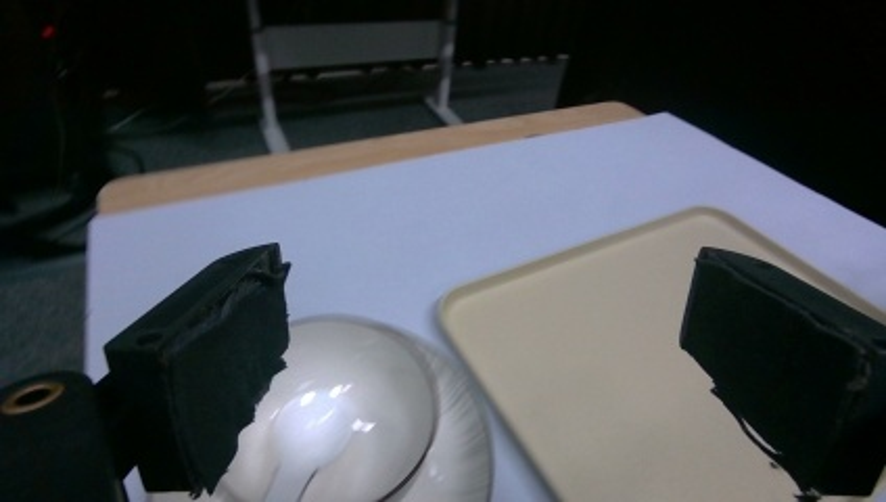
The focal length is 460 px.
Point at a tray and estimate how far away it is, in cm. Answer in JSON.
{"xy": [561, 329], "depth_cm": 37.2}
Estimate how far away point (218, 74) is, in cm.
178.5
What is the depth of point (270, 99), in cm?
170.8
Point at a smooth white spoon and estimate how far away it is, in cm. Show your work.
Position in the image: (314, 421)
Edges: (277, 444), (344, 450)
Span in the image = √((344 - 277)² + (450 - 444)²) = 67 px
Real span ≈ 3.9 cm
Distance = focal length · real span / span in the image = 460 · 3.9 / 67 = 26.8 cm
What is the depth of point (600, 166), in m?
0.590
